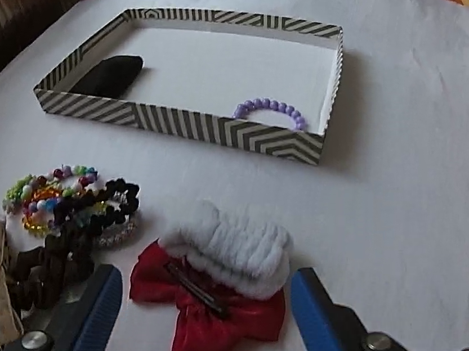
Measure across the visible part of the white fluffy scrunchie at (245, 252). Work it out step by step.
Real size ≈ 4.7 cm
Opposite edges: (213, 277), (246, 215)
Size in the image = √((246 − 213)² + (277 − 215)²) = 70 px
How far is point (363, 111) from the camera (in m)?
0.334
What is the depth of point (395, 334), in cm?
19.2
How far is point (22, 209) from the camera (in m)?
0.295
